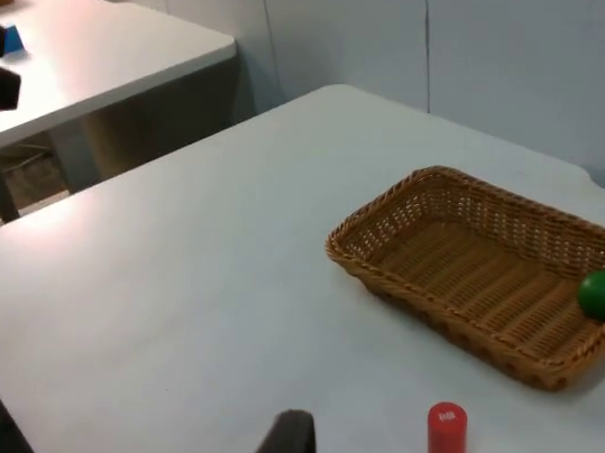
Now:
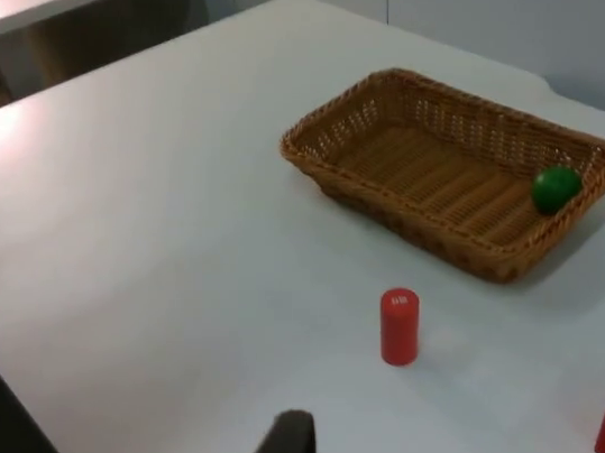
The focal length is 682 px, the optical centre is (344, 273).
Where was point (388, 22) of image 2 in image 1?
[430, 112]
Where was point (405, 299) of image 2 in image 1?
[453, 415]
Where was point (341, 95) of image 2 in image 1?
[386, 194]
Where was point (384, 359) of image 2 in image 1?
out of view
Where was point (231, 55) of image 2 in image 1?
[277, 146]
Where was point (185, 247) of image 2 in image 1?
[232, 346]
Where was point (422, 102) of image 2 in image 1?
[465, 199]
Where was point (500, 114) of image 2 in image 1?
[543, 215]
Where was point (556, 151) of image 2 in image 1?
[601, 253]
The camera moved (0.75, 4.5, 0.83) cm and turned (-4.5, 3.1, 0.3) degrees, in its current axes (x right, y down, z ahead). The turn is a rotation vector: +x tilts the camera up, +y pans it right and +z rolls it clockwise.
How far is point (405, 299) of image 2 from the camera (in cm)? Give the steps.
Same point in image 1: (453, 415)
Lens distortion: small
Without the rotation = (453, 415) rotated by (4.5, -3.1, -0.3) degrees = (415, 359)
Shift in y = 359 - 299 = 60 px
Pixels from centre = 359 - 273 = 86 px
Depth = (focal length * move down - pixels from centre * move ahead) / shift = (682 * 4.5 - 86 * 0.83) / 60 = (3069 - 71.38) / 60 = 2997.62 / 60 = 50.0 cm
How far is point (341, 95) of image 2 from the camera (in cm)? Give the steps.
Same point in image 1: (386, 194)
Lens distortion: small
Without the rotation = (386, 194) rotated by (4.5, -3.1, -0.3) degrees = (349, 139)
Shift in y = 139 - 95 = 44 px
Pixels from centre = 139 - 273 = -134 px
Depth = (focal length * move down - pixels from centre * move ahead) / shift = (682 * 4.5 - (-134) * 0.83) / 44 = (3069 - (-111.22)) / 44 = 3180.22 / 44 = 72.3 cm
